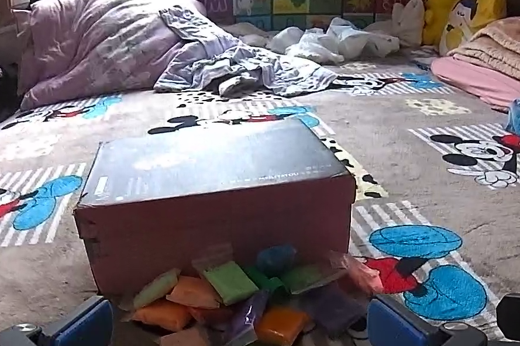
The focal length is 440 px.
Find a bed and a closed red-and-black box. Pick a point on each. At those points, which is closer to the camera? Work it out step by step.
Bed: pixel (450, 170), depth ~ 68.3 cm
Closed red-and-black box: pixel (216, 199), depth ~ 41.5 cm
Comparison: 41.5 < 68.3
Answer: closed red-and-black box
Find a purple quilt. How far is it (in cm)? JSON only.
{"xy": [116, 41], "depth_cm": 133.5}
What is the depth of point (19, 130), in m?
1.070
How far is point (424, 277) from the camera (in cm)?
44.6
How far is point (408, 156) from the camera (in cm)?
73.8
